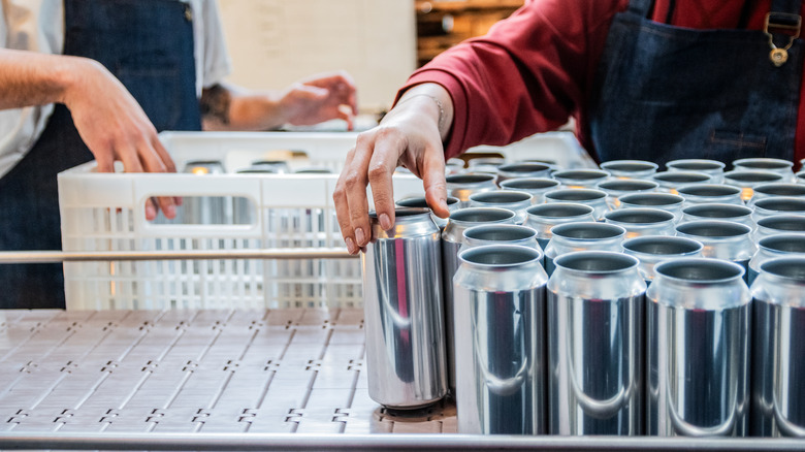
Figure out the length of the metal buckle on apron strap seen at (784, 29). No need to be exact. Write numbers in words.
Answer:
six centimetres
From the image, estimate how long the aluminum can seen at (405, 312) really is. No need to be exact. Write numbers in words.
Answer:
fifteen centimetres
When you look at this photo, can you tell me which of the two, the aluminum can seen at (405, 312) or the metal buckle on apron strap seen at (784, 29), is positioned farther away from the camera that took it?
Answer:
the metal buckle on apron strap
How wide does the hand have to open to take the aluminum can seen at (405, 312)? No need to be exact. Write numbers in words.
Answer:
six centimetres
How far should the jaws open to grab the metal buckle on apron strap seen at (784, 29)? No need to be exact. Write numbers in words.
Answer:
four centimetres
